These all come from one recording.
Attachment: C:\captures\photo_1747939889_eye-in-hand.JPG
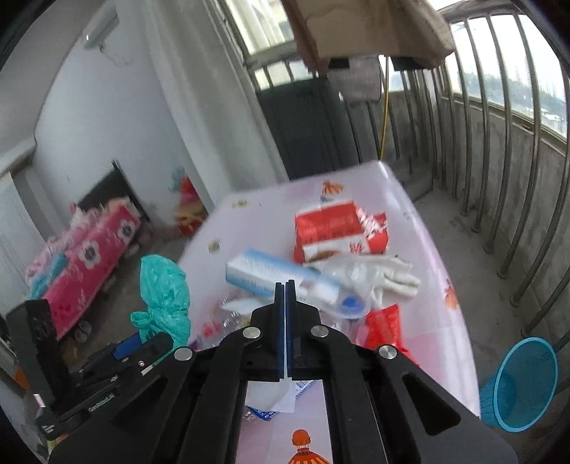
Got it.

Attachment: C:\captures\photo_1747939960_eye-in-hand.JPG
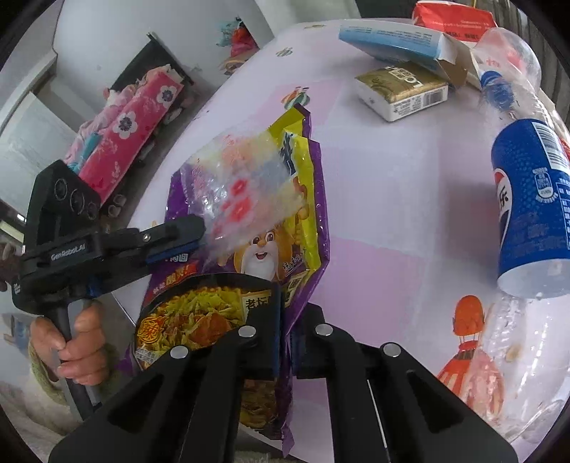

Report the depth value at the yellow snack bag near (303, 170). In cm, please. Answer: 13
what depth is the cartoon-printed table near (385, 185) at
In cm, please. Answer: 14
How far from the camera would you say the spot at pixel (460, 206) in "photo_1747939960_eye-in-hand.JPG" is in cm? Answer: 11
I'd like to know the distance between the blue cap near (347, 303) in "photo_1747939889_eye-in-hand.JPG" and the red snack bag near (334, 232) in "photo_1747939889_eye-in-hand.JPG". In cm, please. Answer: 13
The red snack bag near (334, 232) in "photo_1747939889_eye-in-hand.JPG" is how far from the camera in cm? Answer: 34
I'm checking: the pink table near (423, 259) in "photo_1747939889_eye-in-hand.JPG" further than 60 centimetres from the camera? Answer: no
